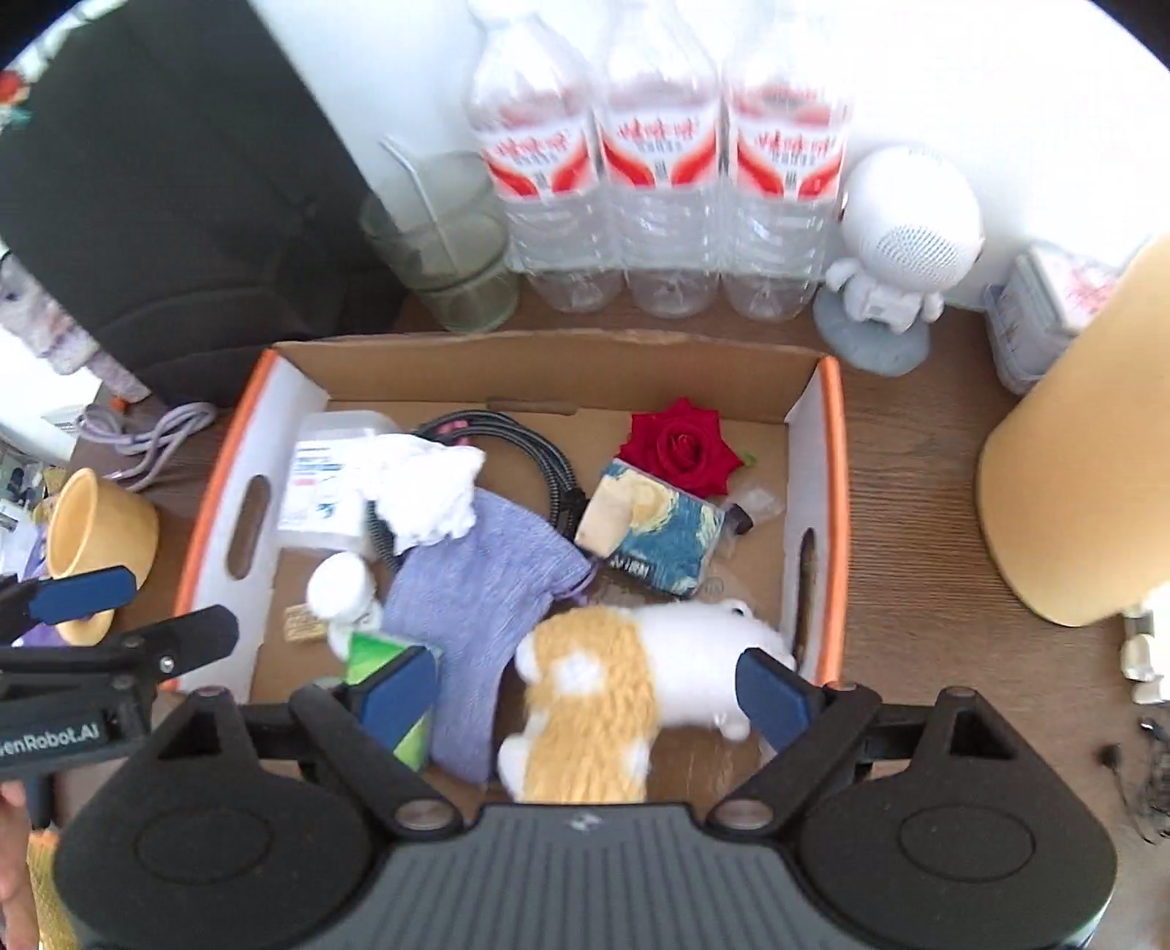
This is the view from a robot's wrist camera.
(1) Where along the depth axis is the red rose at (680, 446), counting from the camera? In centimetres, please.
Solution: About 26.9 centimetres
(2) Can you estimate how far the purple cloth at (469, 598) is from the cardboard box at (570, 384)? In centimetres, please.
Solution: About 13.1 centimetres
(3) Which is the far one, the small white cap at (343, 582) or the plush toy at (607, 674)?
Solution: The small white cap
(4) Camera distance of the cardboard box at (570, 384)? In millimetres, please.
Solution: About 300 millimetres
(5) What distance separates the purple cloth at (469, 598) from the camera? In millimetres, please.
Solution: About 269 millimetres
